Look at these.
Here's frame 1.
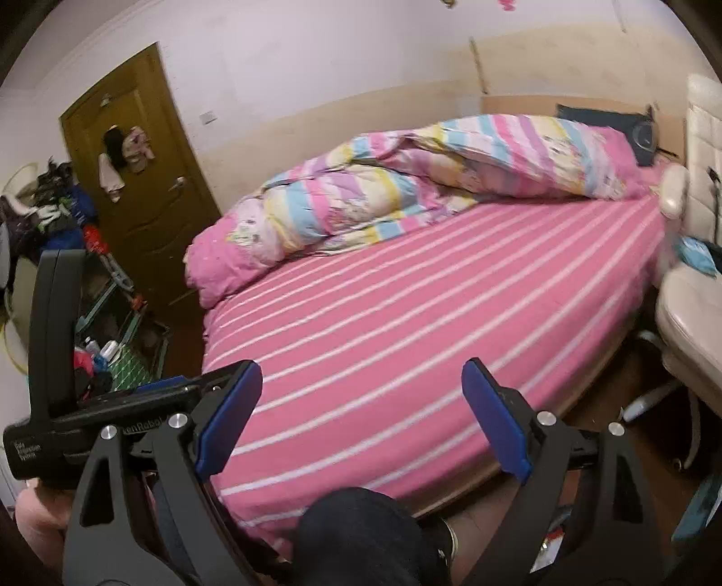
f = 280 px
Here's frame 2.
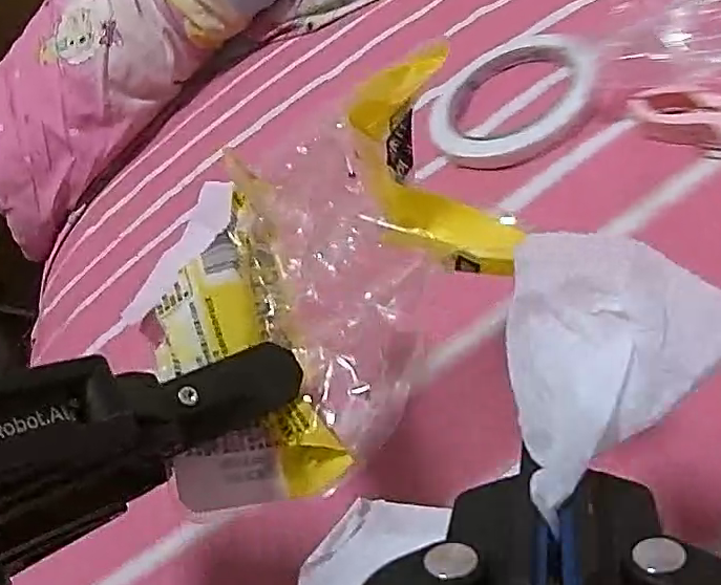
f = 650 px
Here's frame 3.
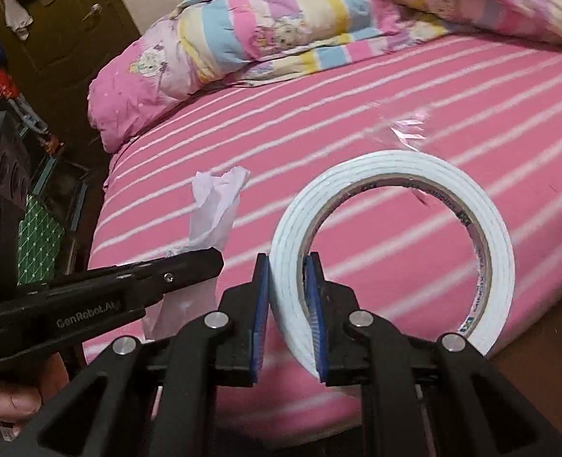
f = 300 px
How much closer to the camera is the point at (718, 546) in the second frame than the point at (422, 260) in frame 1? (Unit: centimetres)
49.7 centimetres

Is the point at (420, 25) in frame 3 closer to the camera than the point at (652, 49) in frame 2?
no

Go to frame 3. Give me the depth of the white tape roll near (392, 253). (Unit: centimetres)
approx. 30.7 centimetres

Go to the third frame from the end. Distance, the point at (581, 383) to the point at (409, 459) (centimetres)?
approx. 47.8 centimetres

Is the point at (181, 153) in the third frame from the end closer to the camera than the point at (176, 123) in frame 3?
no

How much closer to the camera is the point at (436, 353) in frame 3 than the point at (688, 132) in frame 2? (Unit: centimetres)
18.9 centimetres

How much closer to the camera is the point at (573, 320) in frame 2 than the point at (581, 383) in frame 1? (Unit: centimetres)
38.1 centimetres

